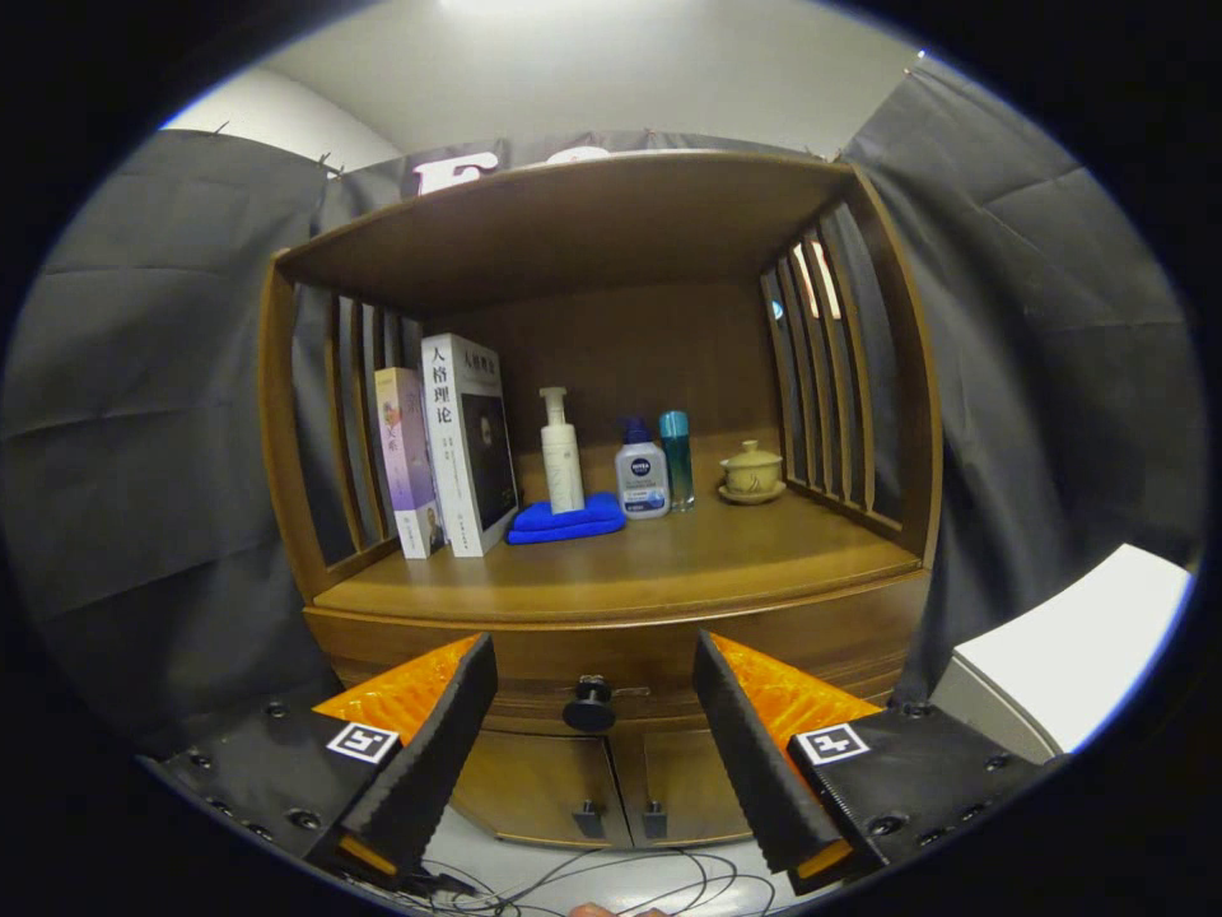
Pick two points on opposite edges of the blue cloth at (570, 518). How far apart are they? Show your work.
Real span ~ 12.5 cm
Edge pixels: (512, 527), (622, 510)
Apparent span = sqrt((622 - 512)**2 + (527 - 510)**2) = 111 px
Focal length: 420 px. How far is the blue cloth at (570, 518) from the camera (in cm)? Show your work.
Distance from the camera = focal length * real span / apparent span = 420 * 12.5 / 111 = 47.3 cm
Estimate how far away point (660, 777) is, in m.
0.288
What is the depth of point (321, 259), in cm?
28.3
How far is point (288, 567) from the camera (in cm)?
66.6
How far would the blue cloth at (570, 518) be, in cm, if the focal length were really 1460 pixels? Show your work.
Distance from the camera = focal length * real span / apparent span = 1460 * 12.5 / 111 = 164.4 cm
